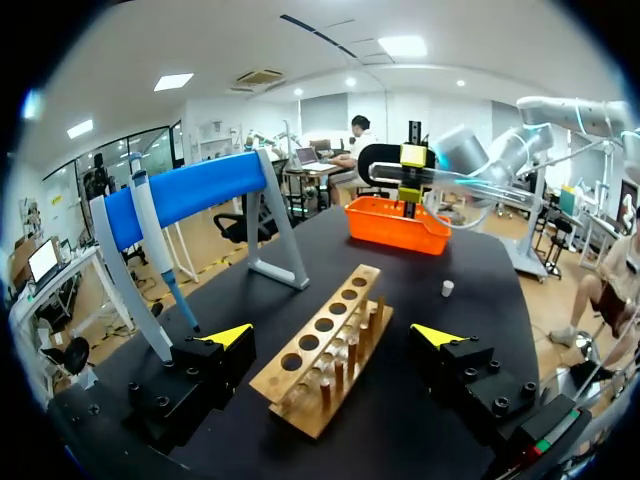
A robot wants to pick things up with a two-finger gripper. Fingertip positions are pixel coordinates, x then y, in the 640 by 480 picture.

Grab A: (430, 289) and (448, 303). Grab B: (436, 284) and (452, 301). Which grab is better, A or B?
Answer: B

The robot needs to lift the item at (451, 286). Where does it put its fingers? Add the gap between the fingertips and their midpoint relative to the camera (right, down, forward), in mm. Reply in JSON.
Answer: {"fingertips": [[436, 288], [455, 295]], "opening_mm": 43, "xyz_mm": [232, 84, 378]}

